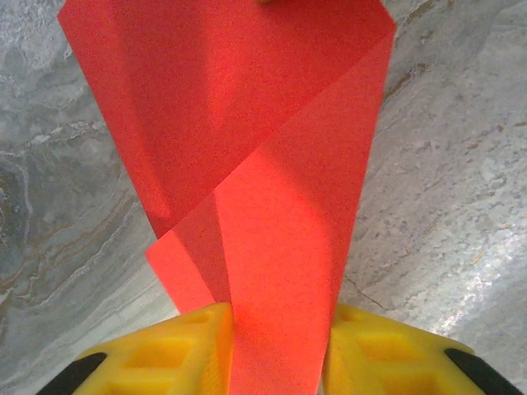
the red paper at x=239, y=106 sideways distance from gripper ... 1.2cm to the left.
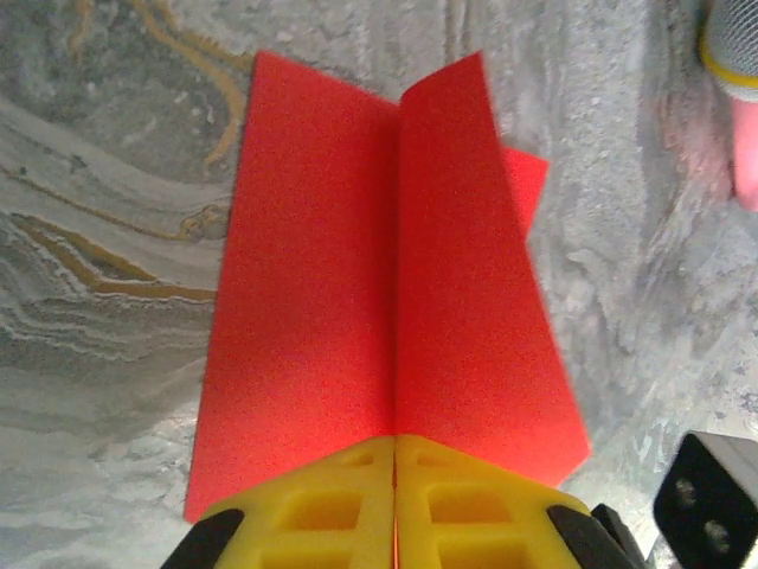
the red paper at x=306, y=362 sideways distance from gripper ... 2.0cm to the left.
